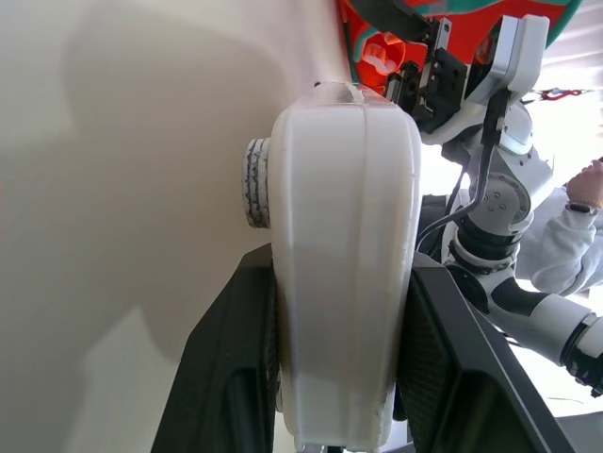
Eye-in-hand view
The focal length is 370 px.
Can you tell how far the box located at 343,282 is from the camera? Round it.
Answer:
7 centimeters
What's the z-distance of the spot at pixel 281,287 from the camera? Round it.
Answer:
7 centimeters
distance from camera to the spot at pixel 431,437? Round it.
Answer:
6 centimeters
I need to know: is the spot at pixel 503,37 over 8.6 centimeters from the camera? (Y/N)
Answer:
Y
